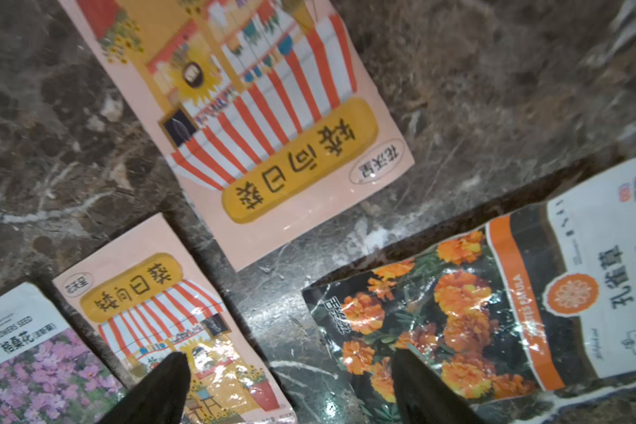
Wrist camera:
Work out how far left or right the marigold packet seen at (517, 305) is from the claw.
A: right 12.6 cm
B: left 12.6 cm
A
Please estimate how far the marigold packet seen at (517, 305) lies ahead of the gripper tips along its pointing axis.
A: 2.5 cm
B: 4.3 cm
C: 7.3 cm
B
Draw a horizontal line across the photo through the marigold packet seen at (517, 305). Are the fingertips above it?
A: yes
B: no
B
